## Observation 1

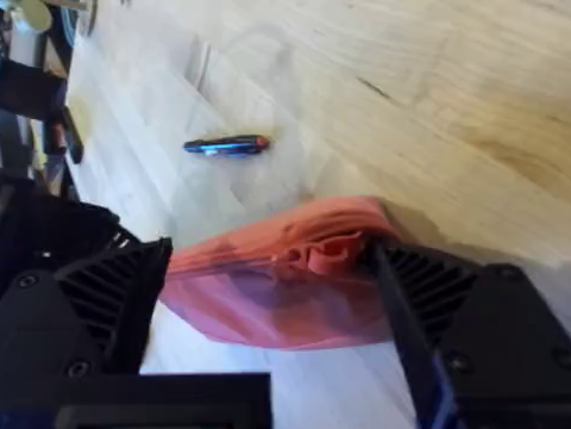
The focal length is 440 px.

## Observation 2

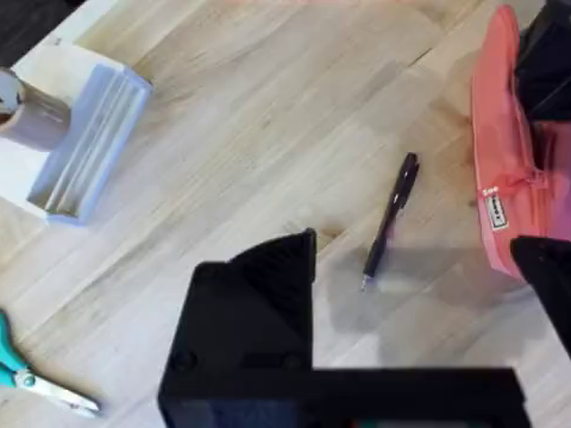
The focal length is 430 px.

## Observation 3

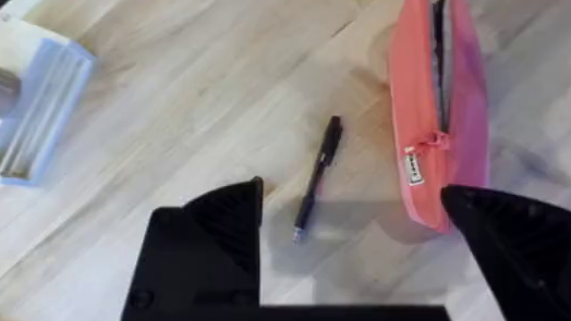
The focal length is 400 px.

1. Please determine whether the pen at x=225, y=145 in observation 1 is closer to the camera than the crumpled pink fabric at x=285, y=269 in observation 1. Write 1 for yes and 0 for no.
0
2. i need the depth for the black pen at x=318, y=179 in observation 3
About 42.6cm from the camera.
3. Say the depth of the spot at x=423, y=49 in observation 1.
Approximately 23.0cm.
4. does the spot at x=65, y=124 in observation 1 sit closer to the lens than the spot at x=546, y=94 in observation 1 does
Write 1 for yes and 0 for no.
0
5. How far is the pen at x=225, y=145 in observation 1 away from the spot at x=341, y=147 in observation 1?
12.7cm or so.
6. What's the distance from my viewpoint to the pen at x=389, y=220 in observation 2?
Approximately 41.5cm.
